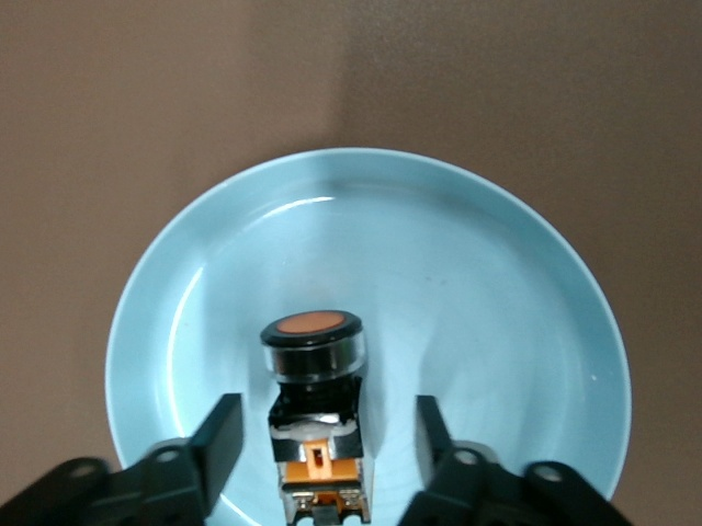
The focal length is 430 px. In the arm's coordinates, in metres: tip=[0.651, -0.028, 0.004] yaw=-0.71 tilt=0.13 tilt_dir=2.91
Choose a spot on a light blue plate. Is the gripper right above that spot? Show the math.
Light blue plate: pixel (488, 318)
Where the gripper would land: (327, 428)
Gap right in the image: about 0.059 m
Gap up in the image: about 0.044 m
Image right, in the arm's axes = (cos(yaw), sin(yaw)) = (cos(-0.71), sin(-0.71)) = (0.758, -0.652)
Image up, in the arm's axes = (-sin(yaw), cos(yaw)) = (0.652, 0.758)
Move = gap right * image right + gap up * image up = 0.059 * (0.758, -0.652) + 0.044 * (0.652, 0.758) = (0.073, -0.005) m
Goal = tip + move = (0.651, -0.028) + (0.073, -0.005) = (0.724, -0.033) m
Distance to move = sqrt(0.073^2 + (-0.005)^2) = 0.073 m
Lined up (within 0.02 m)? 0.073 >= 0.02, so no
